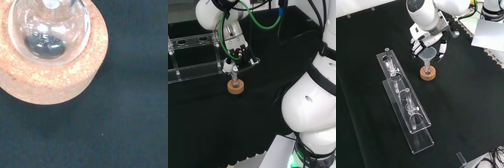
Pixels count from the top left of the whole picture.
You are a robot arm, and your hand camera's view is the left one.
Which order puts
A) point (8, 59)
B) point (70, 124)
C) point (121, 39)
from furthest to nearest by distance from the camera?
point (121, 39) → point (70, 124) → point (8, 59)

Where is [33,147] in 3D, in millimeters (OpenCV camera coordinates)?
(-31, 39, 223)

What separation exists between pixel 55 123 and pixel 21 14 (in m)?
0.071

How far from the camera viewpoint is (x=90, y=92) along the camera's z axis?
247 millimetres

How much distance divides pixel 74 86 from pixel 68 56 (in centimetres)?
1.8

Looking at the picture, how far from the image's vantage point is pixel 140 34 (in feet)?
0.909

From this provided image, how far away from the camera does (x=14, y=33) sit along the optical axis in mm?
213

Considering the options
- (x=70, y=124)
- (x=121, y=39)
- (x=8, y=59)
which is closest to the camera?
(x=8, y=59)

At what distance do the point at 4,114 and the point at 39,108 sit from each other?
22 mm

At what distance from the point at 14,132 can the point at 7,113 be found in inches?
0.50

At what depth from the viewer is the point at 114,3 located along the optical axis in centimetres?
28.3

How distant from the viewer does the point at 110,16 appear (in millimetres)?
277

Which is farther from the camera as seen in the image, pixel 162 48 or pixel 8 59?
pixel 162 48

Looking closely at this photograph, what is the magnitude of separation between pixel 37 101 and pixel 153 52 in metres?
0.100

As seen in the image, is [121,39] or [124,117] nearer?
[124,117]

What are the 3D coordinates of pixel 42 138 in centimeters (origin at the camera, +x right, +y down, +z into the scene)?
(-2.6, 3.4, 22.6)

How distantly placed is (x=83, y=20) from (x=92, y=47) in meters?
0.018

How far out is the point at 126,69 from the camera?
0.261 meters

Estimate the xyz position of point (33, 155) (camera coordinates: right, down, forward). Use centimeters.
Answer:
(-3.1, 4.4, 22.1)

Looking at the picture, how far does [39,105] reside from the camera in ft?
0.770

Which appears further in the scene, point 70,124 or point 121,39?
point 121,39

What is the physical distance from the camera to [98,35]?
23.1cm

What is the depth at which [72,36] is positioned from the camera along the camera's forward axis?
215 mm
